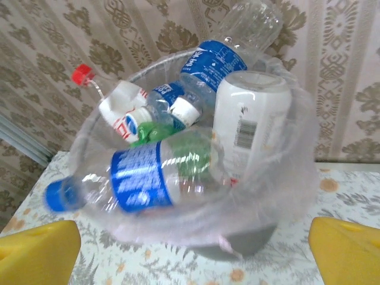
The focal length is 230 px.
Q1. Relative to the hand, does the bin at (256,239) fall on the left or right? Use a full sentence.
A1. The side of the gripper that the bin at (256,239) is on is the right.

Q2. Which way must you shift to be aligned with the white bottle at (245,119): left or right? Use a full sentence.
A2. To center on the white bottle at (245,119), the arm must translate right.

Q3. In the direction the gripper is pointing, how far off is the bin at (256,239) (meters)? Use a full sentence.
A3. Looking down the gripper's axis, the fingertips are behind the bin at (256,239) by 0.186 meters.

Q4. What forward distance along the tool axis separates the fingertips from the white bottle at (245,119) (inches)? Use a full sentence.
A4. The along-axis distance from the fingertips to the white bottle at (245,119) works out to 4.7 inches.

